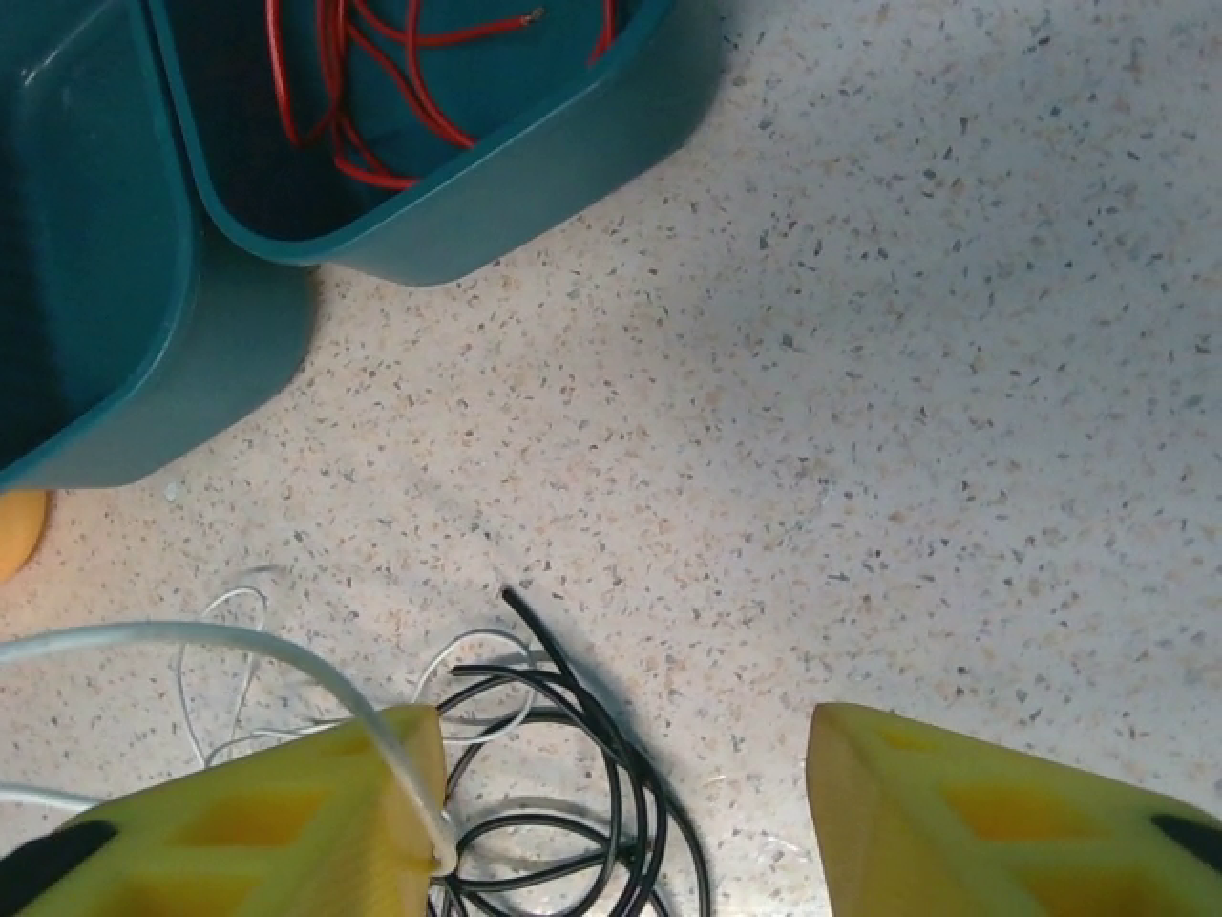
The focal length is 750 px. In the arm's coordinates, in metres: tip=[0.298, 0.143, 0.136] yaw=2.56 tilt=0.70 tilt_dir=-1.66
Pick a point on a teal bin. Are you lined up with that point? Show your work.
Teal bin: at (86, 138)
Where the gripper would land if it went straight down: (791, 649)
Gap right in the image ~ -0.306 m
Gap up in the image ~ 0.223 m
Image right, in the arm's axes = (cos(yaw), sin(yaw)) = (cos(2.56), sin(2.56)) = (-0.836, 0.549)
Image up, in the arm's axes = (-sin(yaw), cos(yaw)) = (-0.549, -0.836)
Move = gap right * image right + gap up * image up = -0.306 * (-0.836, 0.549) + 0.223 * (-0.549, -0.836) = (0.133, -0.354) m
Goal = tip + move = (0.298, 0.143) + (0.133, -0.354) = (0.431, -0.211) m
Distance to move = sqrt(0.133**2 + (-0.354)**2) = 0.378 m
Lined up (within 0.02 m)? 0.378 >= 0.02, so no
